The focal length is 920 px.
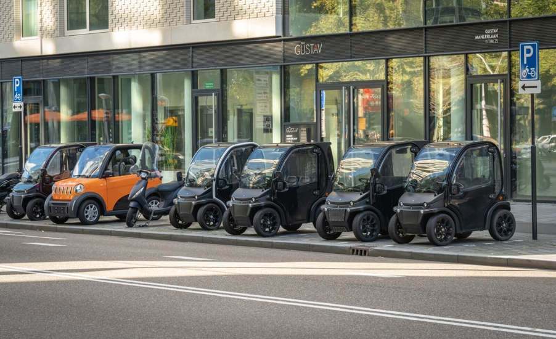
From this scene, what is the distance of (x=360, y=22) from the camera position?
23.8m

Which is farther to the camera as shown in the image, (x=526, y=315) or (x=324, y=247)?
(x=324, y=247)

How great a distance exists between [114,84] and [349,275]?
1981cm

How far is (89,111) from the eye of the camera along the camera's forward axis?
30562 millimetres

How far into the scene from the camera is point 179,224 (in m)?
18.5

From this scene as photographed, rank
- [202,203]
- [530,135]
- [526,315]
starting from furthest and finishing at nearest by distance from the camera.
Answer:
[530,135] > [202,203] > [526,315]

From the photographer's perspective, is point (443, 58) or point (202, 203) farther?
point (443, 58)

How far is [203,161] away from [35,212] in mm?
5202

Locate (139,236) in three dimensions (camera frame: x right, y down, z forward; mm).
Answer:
(-2706, 1308, 18031)

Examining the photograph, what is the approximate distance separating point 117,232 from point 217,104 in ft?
30.6

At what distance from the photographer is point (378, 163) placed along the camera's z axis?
15461 millimetres

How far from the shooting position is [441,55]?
2241 centimetres

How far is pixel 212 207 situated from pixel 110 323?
971 centimetres

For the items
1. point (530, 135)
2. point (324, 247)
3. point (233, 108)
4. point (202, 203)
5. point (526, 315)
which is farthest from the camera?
point (233, 108)

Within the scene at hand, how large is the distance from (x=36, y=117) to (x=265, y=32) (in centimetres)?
1086

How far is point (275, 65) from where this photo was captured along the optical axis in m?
25.6

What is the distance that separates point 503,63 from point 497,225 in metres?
7.53

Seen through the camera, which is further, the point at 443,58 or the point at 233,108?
the point at 233,108

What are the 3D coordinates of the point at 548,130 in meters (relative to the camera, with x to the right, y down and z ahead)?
(6.17, -0.89, 21.05)

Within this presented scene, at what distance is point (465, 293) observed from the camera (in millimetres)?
9922

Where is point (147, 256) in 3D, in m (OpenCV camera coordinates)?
(-1.98, 1.31, 13.98)

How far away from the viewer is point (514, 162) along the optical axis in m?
21.4

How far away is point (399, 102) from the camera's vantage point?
75.9 ft
